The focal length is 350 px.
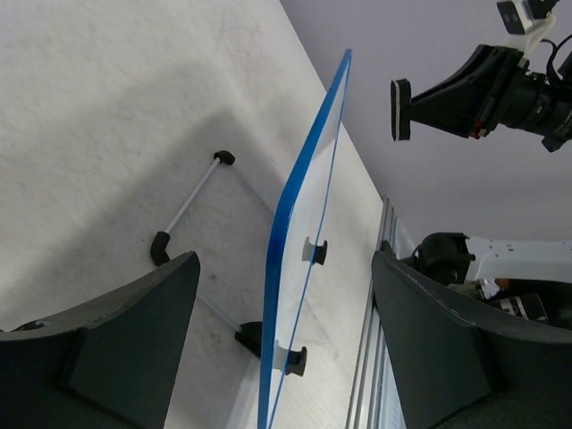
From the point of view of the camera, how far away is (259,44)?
0.53 m

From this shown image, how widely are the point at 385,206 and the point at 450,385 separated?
815 mm

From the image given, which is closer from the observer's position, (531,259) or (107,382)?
(107,382)

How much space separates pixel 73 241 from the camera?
208 millimetres

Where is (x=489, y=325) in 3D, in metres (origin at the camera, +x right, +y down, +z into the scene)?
(0.042, 0.022, 0.072)

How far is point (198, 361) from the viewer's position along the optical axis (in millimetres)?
253

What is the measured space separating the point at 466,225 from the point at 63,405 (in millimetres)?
979

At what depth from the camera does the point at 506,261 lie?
0.55 metres

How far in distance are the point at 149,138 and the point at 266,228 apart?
0.16 meters

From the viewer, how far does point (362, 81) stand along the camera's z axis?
0.80m

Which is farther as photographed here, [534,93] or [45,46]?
[534,93]

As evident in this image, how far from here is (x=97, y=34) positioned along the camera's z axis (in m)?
0.28

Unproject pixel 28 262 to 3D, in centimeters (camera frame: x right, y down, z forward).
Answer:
(-13.8, 2.2, 18.5)

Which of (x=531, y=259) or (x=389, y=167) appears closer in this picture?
(x=531, y=259)

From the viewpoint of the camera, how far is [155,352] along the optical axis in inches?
4.10

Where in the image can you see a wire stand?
[160, 248]

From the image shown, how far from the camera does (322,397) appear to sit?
14.35 inches

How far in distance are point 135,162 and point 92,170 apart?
0.04 m
